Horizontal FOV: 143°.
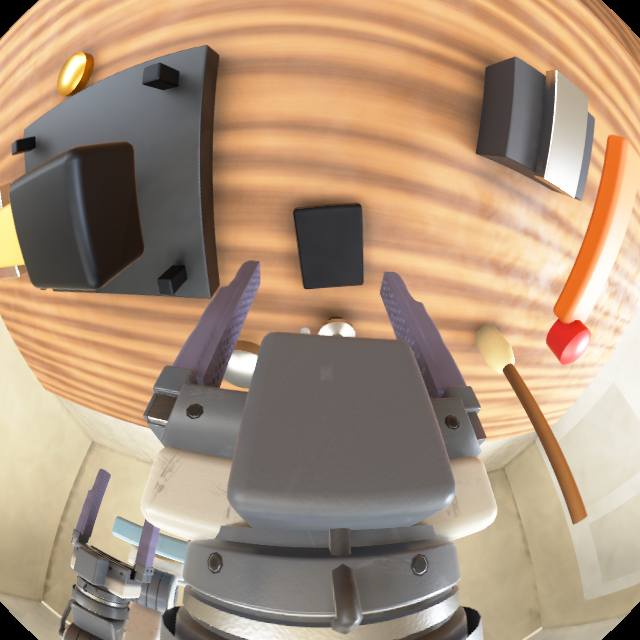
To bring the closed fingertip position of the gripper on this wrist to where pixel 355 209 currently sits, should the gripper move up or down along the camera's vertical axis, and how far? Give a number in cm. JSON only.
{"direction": "up", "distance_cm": 6.6}

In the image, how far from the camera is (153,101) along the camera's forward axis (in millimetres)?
125

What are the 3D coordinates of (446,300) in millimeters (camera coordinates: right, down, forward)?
(146, -23, 271)

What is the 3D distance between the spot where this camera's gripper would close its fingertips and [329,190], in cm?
9.5

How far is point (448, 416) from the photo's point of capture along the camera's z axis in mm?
61

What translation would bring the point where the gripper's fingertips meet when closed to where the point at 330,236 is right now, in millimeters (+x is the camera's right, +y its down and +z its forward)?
(8, -45, 52)

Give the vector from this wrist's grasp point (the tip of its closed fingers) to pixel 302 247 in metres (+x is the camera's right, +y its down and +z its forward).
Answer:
(-0.017, -0.037, 0.058)

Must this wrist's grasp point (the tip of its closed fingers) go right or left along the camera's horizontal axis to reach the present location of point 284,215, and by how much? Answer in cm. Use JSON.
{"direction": "left", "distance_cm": 3.4}

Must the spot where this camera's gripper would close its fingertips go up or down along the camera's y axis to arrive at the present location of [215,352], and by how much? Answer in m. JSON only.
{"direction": "down", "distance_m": 0.041}

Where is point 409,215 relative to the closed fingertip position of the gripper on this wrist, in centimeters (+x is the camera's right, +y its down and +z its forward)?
(8.3, -7.0, 5.2)

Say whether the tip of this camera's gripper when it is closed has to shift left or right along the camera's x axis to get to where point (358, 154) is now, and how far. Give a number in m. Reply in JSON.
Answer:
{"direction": "right", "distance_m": 0.032}

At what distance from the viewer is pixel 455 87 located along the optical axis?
0.139 meters

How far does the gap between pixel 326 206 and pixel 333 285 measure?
77 millimetres

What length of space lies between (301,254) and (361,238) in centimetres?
5.6

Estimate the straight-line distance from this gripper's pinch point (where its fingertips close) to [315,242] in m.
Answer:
0.069

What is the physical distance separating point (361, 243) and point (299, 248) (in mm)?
56

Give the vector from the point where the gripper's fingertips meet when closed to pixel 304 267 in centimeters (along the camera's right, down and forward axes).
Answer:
(-1.6, -2.1, 7.0)

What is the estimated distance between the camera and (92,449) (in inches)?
98.69

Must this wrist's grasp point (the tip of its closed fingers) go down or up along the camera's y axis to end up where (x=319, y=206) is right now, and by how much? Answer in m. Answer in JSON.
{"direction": "up", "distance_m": 0.069}

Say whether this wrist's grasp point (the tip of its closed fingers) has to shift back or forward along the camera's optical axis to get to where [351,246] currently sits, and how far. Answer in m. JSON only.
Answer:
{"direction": "forward", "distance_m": 0.057}
